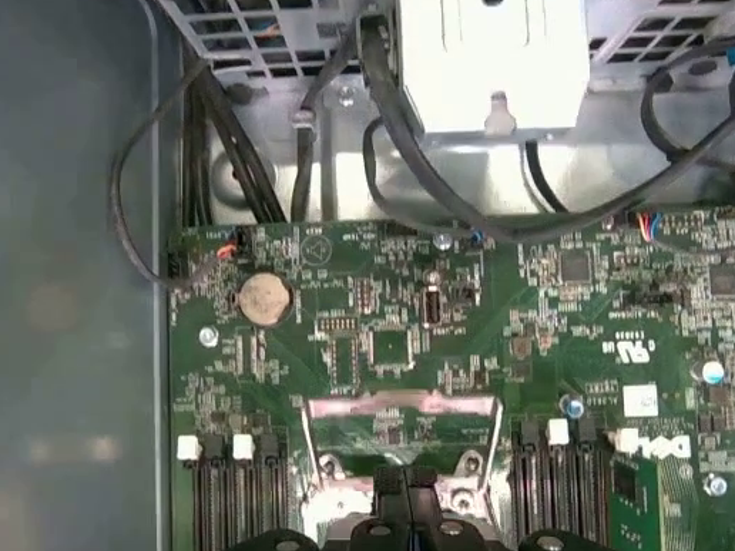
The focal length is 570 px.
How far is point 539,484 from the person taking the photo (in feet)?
0.70

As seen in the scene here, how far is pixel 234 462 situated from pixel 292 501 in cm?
2.7

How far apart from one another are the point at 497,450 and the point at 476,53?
147 millimetres

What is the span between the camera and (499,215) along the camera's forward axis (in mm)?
228

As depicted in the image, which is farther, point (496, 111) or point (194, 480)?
point (194, 480)

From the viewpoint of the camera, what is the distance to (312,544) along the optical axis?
10.9 cm

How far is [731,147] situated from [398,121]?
148 mm

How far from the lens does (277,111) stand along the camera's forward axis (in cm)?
24.7

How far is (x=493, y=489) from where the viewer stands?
217 millimetres

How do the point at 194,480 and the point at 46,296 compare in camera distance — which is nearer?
the point at 46,296

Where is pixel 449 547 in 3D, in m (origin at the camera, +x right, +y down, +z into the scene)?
(0.015, 0.051, 0.106)

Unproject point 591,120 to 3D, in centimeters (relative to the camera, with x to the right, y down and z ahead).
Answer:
(9.6, -6.6, 23.9)

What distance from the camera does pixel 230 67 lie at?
0.22 meters

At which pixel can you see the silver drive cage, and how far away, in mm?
(487, 23), 146 mm

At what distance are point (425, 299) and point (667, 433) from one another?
10.8cm

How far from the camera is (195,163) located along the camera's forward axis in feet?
0.80

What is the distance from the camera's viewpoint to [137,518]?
199 mm

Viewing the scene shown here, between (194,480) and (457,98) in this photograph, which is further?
(194,480)
